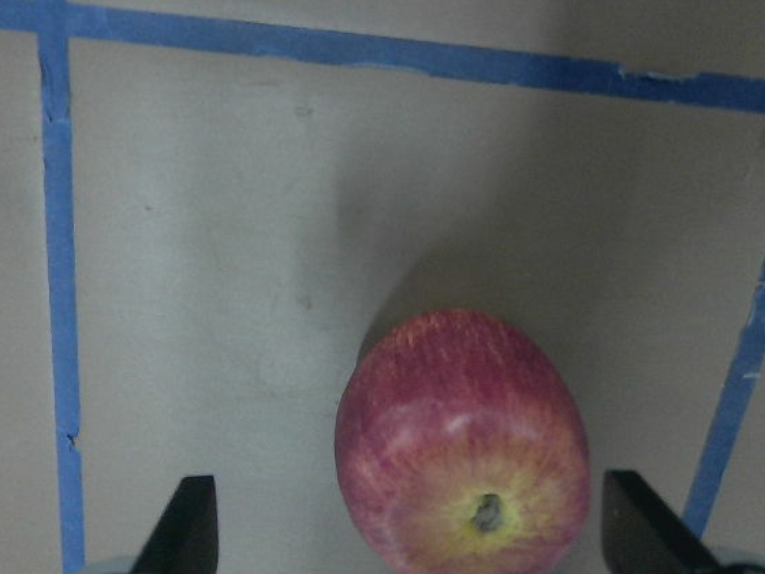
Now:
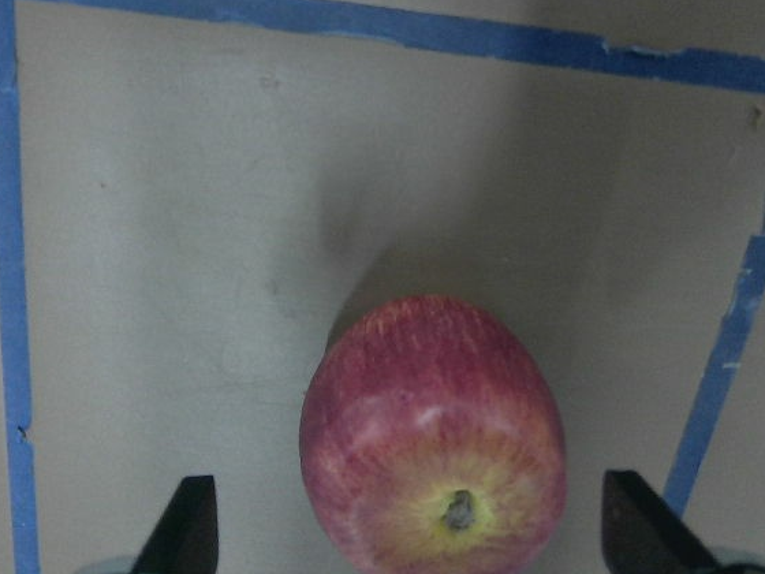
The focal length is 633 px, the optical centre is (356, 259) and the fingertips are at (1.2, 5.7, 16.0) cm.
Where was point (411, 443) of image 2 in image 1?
[441, 449]
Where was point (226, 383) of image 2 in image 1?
[262, 393]
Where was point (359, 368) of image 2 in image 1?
[391, 378]
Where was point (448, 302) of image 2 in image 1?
[474, 316]
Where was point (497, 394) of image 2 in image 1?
[523, 402]
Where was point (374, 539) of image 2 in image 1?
[407, 539]
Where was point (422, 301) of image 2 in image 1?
[449, 315]
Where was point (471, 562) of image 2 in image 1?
[500, 563]
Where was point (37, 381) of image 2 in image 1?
[85, 392]
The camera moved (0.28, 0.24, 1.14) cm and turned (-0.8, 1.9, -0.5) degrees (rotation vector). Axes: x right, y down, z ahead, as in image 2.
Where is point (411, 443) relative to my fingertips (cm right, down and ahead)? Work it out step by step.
Match in image 1: (441, 449)
Lens distortion: small
Without the rotation = (441, 449) rotated by (0.8, -1.9, 0.5) degrees = (418, 439)
Parallax in x = 418 - 411 = 7 px, too small to triangulate
Depth ~ 15.3 cm
Right of the camera = (x - centre x) * depth / focal length = (411 - 356) * 15.3 / 633 = 1.3 cm
Down from the camera = (y - centre y) * depth / focal length = (443 - 259) * 15.3 / 633 = 4.4 cm
Offset = (right, down, depth) - fingertips = (1.3, 4.4, 15.3) - (1.2, 5.7, 16.0) = (0.1, -1.3, -0.7) cm
Between the fingers? maybe
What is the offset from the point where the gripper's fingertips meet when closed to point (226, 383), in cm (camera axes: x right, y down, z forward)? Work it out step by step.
Match in image 1: (262, 393)
Lens distortion: small
Without the rotation = (262, 393) rotated by (0.8, -1.9, 0.5) degrees = (240, 384)
Parallax in x = 240 - 226 = 14 px
Pixels from centre = 240 - 356 = -116 px
Depth = (focal length * move right - pixels from centre * move ahead) / parallax = (633 * 0.28 - (-116) * 1.14) / 14 = (177.24 - (-132.24)) / 14 = 309.48 / 14 = 22.1 cm
Right of the camera = (x - centre x) * depth / focal length = (226 - 356) * 22.1 / 633 = -4.5 cm
Down from the camera = (y - centre y) * depth / focal length = (383 - 259) * 22.1 / 633 = 4.3 cm
Offset = (right, down, depth) - fingertips = (-4.5, 4.3, 22.1) - (1.2, 5.7, 16.0) = (-5.7, -1.4, 6.1) cm
Between the fingers? no
